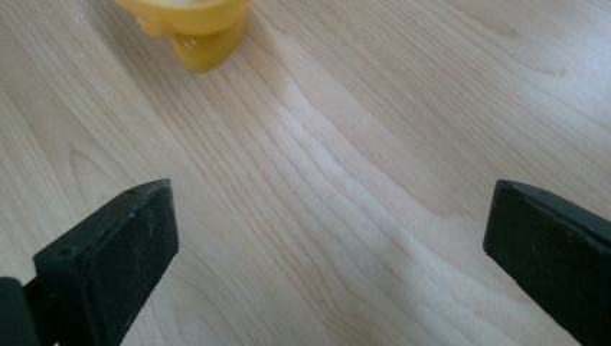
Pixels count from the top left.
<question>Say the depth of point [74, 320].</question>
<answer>About 2.2 in</answer>
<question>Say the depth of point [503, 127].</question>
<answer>About 6.2 in</answer>
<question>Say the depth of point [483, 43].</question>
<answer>About 6.7 in</answer>
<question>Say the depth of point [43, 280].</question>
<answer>About 2.1 in</answer>
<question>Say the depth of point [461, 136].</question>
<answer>About 6.2 in</answer>
